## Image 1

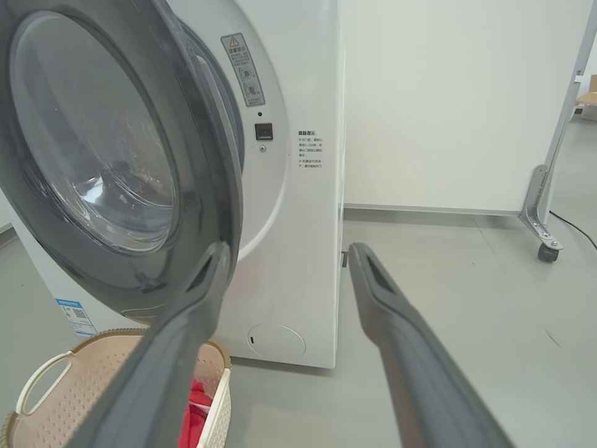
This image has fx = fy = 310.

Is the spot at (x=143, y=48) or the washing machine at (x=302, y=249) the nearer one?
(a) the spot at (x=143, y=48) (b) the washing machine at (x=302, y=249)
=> (a) the spot at (x=143, y=48)
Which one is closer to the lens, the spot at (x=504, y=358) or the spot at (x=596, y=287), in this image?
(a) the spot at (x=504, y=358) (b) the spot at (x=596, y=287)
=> (a) the spot at (x=504, y=358)
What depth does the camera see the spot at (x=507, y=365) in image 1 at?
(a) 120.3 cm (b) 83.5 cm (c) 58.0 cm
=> (c) 58.0 cm
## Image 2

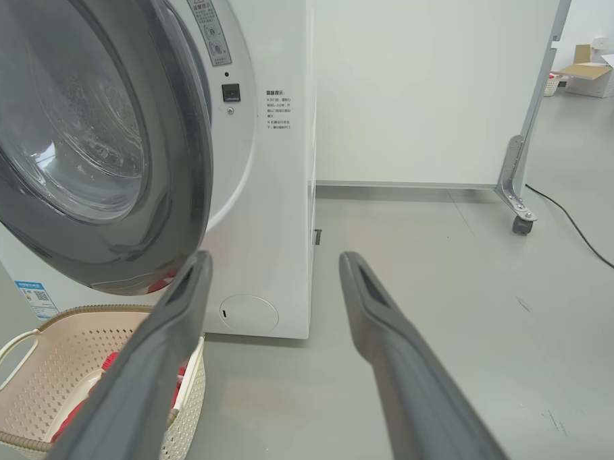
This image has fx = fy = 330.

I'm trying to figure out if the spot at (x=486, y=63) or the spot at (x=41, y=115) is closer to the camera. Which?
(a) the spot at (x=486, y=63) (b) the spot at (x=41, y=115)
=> (b) the spot at (x=41, y=115)
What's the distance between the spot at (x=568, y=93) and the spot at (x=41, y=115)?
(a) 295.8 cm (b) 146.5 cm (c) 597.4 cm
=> (a) 295.8 cm
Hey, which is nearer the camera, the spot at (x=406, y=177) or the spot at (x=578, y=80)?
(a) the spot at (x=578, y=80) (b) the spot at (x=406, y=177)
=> (b) the spot at (x=406, y=177)
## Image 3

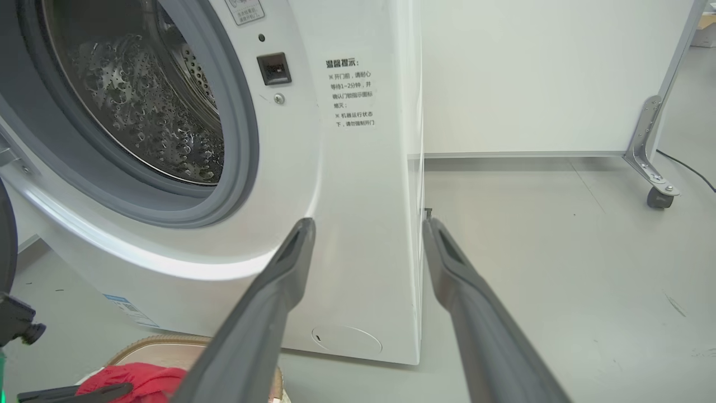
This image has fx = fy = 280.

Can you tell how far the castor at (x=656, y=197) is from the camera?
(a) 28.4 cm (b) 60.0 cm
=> (b) 60.0 cm
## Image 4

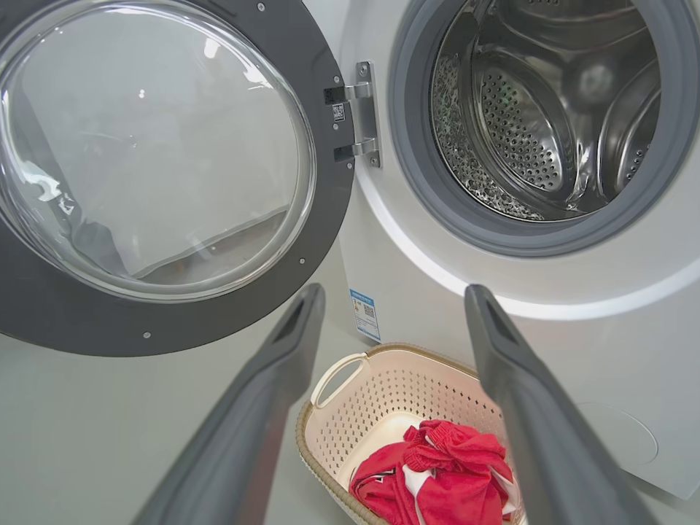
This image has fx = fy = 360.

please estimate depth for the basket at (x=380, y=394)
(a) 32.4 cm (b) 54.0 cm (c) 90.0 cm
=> (b) 54.0 cm
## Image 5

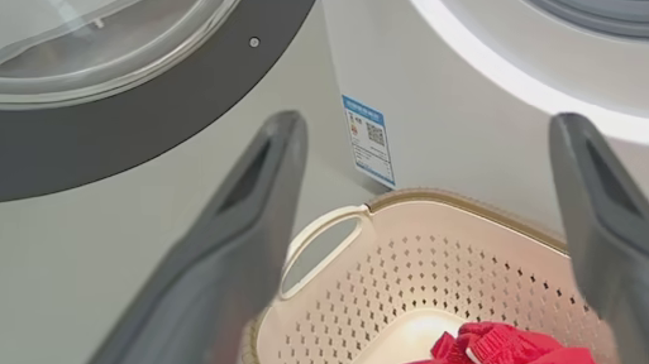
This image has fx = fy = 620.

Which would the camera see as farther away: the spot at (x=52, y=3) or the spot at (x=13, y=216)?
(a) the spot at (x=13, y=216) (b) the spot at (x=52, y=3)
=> (a) the spot at (x=13, y=216)
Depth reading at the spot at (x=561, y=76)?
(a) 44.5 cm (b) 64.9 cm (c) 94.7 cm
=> (a) 44.5 cm
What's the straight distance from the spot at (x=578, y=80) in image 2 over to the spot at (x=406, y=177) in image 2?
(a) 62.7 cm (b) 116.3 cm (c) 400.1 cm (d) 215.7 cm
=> (d) 215.7 cm
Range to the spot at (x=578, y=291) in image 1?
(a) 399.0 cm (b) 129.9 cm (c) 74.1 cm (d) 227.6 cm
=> (c) 74.1 cm
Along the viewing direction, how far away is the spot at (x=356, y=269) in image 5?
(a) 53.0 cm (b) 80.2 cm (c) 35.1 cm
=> (a) 53.0 cm
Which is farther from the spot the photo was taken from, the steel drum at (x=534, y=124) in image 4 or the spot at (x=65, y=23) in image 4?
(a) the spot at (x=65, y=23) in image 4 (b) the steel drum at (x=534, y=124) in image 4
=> (b) the steel drum at (x=534, y=124) in image 4
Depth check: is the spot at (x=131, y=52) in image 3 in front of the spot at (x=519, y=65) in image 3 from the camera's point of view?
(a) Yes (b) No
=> (a) Yes
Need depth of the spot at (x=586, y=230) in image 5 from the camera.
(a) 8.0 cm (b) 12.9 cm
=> (a) 8.0 cm
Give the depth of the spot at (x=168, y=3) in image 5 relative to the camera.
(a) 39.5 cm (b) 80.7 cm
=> (a) 39.5 cm
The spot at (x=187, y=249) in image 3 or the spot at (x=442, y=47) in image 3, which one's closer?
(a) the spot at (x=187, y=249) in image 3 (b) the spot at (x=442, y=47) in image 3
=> (a) the spot at (x=187, y=249) in image 3
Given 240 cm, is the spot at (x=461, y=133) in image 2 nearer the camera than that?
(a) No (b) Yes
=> (b) Yes
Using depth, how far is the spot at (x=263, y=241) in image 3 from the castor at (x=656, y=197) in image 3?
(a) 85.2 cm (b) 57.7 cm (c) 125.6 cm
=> (a) 85.2 cm
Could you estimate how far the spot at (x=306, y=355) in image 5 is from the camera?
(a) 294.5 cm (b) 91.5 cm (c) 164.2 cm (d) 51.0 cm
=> (d) 51.0 cm
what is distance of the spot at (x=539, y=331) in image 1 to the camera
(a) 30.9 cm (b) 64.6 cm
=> (b) 64.6 cm
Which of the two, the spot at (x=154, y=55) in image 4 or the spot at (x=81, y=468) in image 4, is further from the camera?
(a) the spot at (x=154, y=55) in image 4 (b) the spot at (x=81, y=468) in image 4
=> (b) the spot at (x=81, y=468) in image 4
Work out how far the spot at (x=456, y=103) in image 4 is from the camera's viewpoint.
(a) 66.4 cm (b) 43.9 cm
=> (a) 66.4 cm
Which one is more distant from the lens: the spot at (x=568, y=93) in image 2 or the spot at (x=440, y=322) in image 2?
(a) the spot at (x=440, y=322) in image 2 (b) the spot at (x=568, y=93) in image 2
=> (b) the spot at (x=568, y=93) in image 2
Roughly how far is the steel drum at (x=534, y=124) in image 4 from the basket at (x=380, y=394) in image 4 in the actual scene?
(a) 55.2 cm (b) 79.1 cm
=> (a) 55.2 cm
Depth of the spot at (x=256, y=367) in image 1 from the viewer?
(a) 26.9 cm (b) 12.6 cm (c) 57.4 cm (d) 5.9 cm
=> (c) 57.4 cm
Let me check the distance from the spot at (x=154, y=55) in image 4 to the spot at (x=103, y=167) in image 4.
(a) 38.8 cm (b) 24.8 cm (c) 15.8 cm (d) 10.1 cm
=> (d) 10.1 cm
